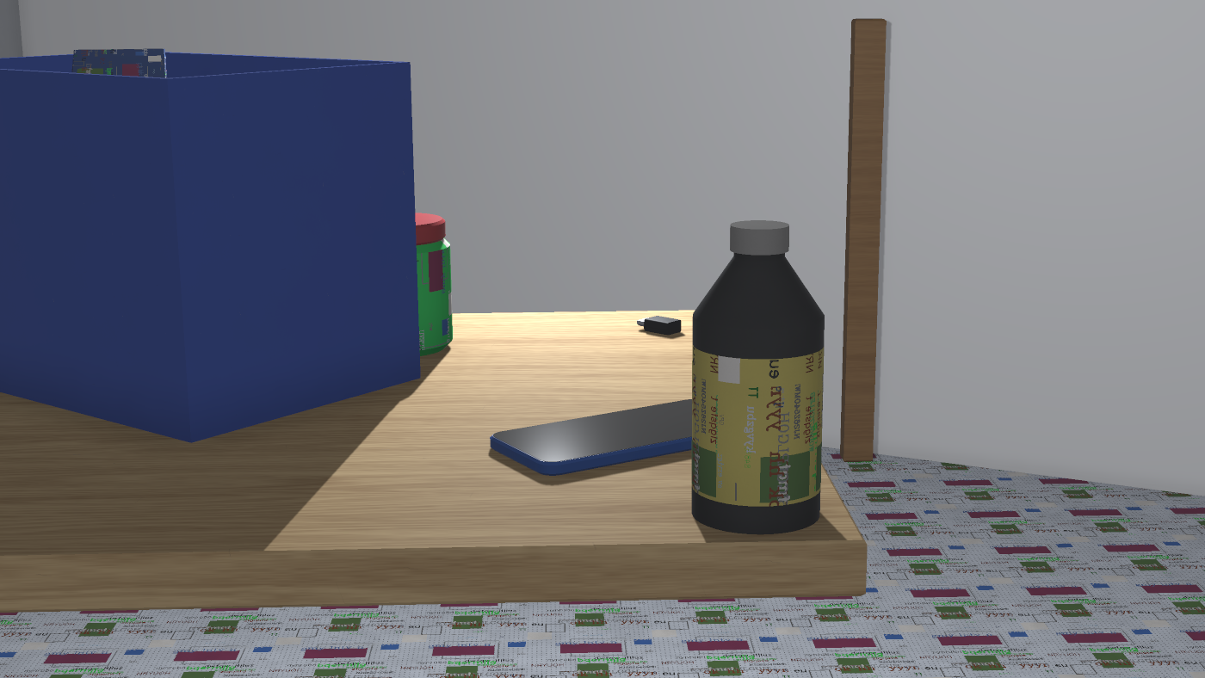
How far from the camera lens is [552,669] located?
2.762 metres

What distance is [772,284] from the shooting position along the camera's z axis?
81.3 cm

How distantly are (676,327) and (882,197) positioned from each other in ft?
8.660

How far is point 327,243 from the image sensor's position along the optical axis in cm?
106.2

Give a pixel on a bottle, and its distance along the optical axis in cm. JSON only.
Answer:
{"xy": [757, 391], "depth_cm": 81.1}

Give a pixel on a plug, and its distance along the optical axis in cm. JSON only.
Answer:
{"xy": [661, 324], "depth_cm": 127.7}

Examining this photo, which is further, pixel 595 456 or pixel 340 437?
pixel 340 437

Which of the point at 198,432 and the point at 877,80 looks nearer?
the point at 198,432

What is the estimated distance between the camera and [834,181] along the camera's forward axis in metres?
3.878

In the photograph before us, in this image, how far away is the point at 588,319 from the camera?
52.58 inches

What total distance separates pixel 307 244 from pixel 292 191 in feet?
0.122

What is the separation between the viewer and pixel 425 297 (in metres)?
1.200

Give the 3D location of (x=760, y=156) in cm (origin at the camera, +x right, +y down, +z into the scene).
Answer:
(38.3, -44.3, 394.9)

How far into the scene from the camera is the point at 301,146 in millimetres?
1034

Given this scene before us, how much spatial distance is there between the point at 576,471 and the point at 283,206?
264 mm

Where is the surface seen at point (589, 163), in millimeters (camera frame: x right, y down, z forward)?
(-34, -449, 4164)

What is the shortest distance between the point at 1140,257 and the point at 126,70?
2882 millimetres

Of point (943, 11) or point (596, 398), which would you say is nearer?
point (596, 398)

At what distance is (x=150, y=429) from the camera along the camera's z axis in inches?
40.12
